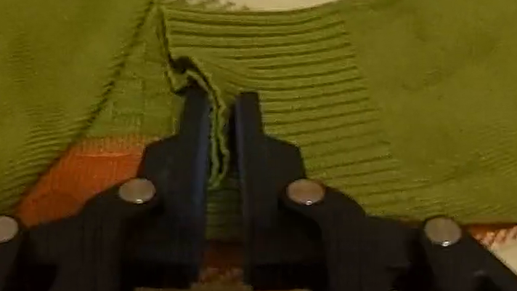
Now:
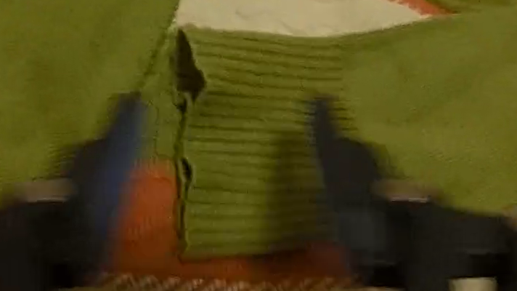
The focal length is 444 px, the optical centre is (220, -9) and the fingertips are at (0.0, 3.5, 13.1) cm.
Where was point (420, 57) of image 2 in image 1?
[435, 17]
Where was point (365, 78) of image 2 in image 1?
[376, 41]
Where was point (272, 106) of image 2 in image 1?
[268, 76]
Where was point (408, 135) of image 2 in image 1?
[425, 103]
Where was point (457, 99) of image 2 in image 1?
[476, 63]
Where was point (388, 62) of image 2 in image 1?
[401, 23]
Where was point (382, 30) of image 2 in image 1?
out of view
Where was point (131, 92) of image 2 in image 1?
[116, 64]
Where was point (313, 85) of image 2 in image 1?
[315, 52]
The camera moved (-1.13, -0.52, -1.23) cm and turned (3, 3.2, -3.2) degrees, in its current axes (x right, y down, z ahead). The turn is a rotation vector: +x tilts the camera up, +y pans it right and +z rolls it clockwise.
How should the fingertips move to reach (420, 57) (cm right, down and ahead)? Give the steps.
In image 1: (435, 17)
Lens distortion: large, but it mostly cancels out here
Without the rotation = (435, 17) rotated by (-3, -3.2, 3.2) degrees = (404, 51)
Parallax in x = 404 - 420 = -16 px
Pixels from centre = 404 - 220 = 184 px
Depth = (focal length * move right - pixels from centre * move ahead) / parallax = (444 * (-1.13) - 184 * (-1.23)) / (-16) = (-501.72 - (-226.32)) / (-16) = -275.4 / (-16) = 17.2 cm
Right of the camera ~ 8.4 cm
Down from the camera ~ 2.8 cm
From the fingertips = (right, down, depth) - fingertips = (8.4, 2.8, 17.2) - (0.0, 3.5, 13.1) = (8.4, -0.7, 4.1) cm
Between the fingers? no
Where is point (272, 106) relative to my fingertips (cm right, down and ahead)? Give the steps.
In image 1: (268, 76)
Lens distortion: small
Without the rotation = (268, 76) rotated by (-3, -3.2, 3.2) degrees = (238, 102)
Parallax in x = 238 - 272 = -34 px
Pixels from centre = 238 - 220 = 18 px
Depth = (focal length * move right - pixels from centre * move ahead) / parallax = (444 * (-1.13) - 18 * (-1.23)) / (-34) = (-501.72 - (-22.14)) / (-34) = -479.58 / (-34) = 14.1 cm
Right of the camera ~ 1.7 cm
Down from the camera ~ 3.8 cm
From the fingertips = (right, down, depth) - fingertips = (1.7, 3.8, 14.1) - (0.0, 3.5, 13.1) = (1.7, 0.3, 1.0) cm
Between the fingers? maybe
